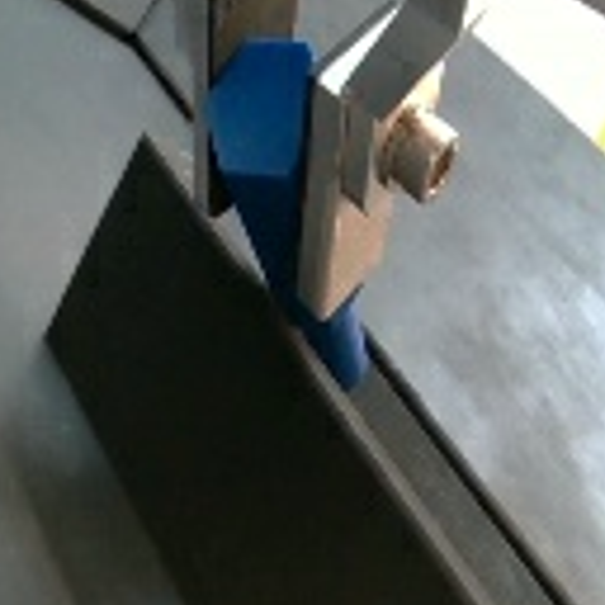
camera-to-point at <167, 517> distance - 16.0 cm
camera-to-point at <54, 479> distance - 15.2 cm
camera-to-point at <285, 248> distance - 14.3 cm
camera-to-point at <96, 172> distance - 29.9 cm
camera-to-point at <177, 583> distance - 15.7 cm
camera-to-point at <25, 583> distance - 12.7 cm
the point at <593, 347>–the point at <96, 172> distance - 26.5 cm
